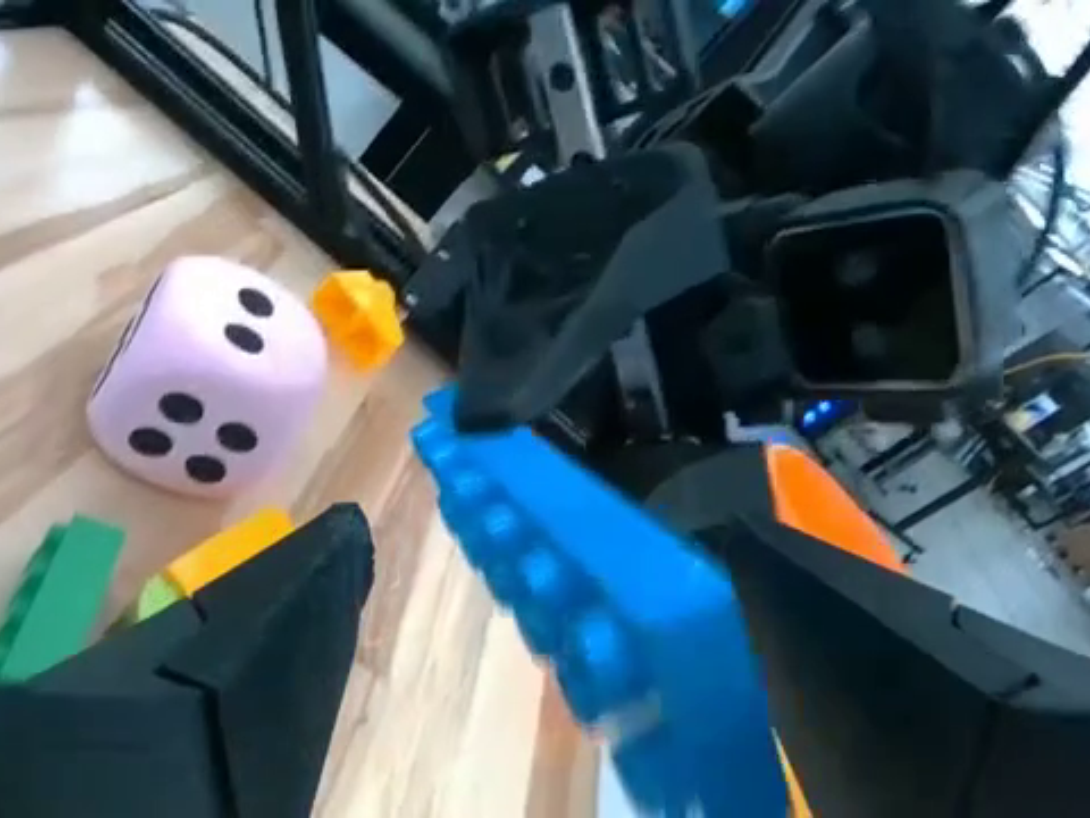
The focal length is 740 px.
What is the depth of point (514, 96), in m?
0.19
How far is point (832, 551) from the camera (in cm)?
8.9
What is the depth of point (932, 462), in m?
4.31
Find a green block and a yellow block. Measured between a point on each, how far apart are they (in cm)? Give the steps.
Green block: at (51, 616), depth ≈ 23.5 cm
Yellow block: at (232, 541), depth ≈ 29.8 cm
Offset in the image plane ≈ 4.0 cm
Depth offset = 29.8 - 23.5 = 6.3 cm
Distance = √(offset in the image plane² + depth offset²) = √(4.0² + 6.3²) = 7.5 cm
